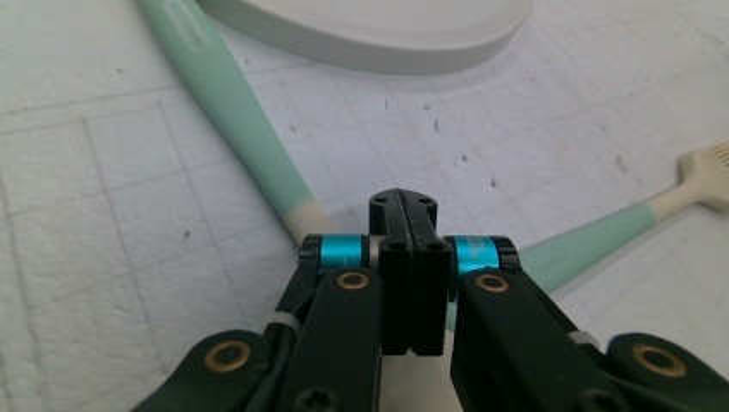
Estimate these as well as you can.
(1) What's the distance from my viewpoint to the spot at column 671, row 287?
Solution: 5.5 in.
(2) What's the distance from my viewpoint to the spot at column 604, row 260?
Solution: 5.4 in.
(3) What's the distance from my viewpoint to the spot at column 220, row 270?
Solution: 3.8 in.
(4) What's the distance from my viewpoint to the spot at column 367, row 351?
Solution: 2.0 in.
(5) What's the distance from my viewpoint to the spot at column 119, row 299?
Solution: 3.4 in.
